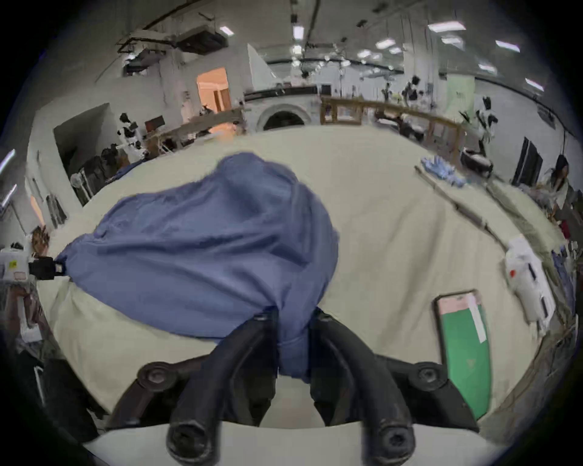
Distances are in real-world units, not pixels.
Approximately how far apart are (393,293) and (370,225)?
10.4cm

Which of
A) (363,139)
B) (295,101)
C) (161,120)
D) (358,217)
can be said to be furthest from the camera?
(161,120)

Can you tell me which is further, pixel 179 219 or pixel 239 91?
pixel 239 91

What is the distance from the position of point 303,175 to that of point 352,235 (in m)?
0.195

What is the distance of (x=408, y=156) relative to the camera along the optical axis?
17.96 inches

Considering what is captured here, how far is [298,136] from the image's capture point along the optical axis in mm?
666

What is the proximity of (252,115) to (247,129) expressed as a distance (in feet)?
0.416

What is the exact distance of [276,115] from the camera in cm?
115.7

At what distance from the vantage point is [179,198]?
30.7 centimetres

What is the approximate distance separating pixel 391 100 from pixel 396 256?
6.804 meters

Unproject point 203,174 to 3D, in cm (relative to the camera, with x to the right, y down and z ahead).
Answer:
(-25.1, -16.7, 43.4)

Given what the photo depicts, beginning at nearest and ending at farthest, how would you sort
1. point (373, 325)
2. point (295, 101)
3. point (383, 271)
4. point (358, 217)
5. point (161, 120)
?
point (373, 325) < point (383, 271) < point (358, 217) < point (295, 101) < point (161, 120)

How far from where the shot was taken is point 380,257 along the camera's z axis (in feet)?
0.604

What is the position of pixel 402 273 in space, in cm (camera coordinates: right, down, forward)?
(12.4, 4.5, 16.4)

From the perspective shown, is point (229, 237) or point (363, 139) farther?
point (363, 139)

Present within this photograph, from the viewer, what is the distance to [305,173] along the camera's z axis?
1.181ft

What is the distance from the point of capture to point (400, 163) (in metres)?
0.398

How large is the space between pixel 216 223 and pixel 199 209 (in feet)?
0.221

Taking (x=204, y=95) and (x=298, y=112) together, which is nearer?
(x=298, y=112)

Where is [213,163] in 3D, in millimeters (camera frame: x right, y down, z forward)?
(-256, -226, 498)

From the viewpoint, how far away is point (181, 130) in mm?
1195

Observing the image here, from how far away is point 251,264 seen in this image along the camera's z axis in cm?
14.7

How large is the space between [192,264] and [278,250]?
0.090 m
